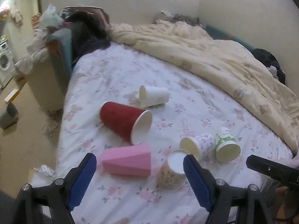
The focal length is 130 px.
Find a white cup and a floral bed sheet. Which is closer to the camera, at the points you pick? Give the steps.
White cup: at (154, 95), depth ≈ 37.5 cm
Floral bed sheet: at (117, 198), depth ≈ 22.1 cm
Comparison: 22.1 < 37.5
Closer to the camera: floral bed sheet
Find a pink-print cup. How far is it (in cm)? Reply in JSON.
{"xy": [200, 145], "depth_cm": 26.0}
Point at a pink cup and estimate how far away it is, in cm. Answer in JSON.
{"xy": [128, 162], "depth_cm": 23.5}
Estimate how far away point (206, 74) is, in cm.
51.7
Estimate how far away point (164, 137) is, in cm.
34.3
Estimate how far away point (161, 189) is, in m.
0.246
